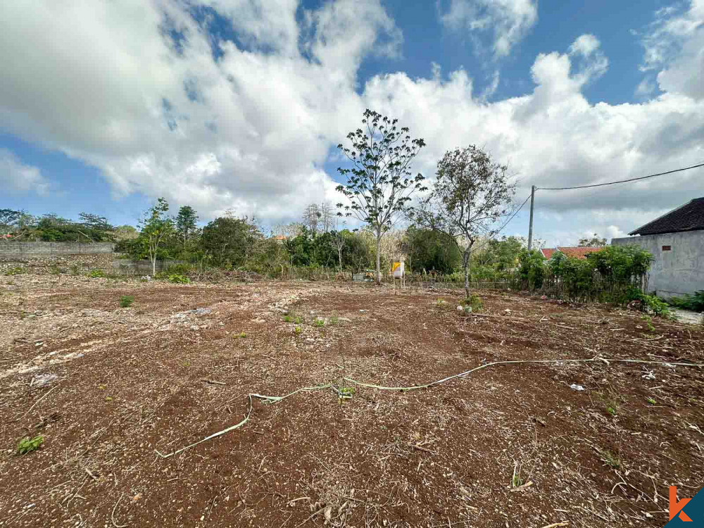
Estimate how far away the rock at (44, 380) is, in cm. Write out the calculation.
Endpoints: (30, 382), (58, 377)
Real size ≈ 25.7 cm
Apparent size = √((58 - 30)² + (382 - 377)²) = 28 px
Focal length ≈ 250 px
Distance = focal length × real size / apparent size = 250 × 25.7 / 28 = 229.5 cm
